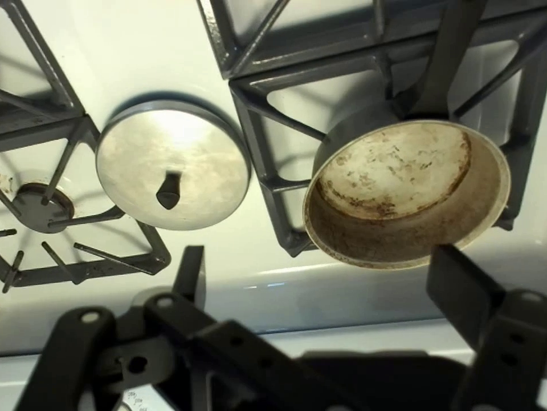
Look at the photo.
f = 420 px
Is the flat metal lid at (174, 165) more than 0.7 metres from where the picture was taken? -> No
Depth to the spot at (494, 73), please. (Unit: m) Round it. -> 0.39 metres
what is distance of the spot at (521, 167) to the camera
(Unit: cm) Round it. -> 42 centimetres
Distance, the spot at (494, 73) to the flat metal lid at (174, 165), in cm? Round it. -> 30 centimetres
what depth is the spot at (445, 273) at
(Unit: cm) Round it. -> 15 centimetres
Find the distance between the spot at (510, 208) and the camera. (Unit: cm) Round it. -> 46 centimetres
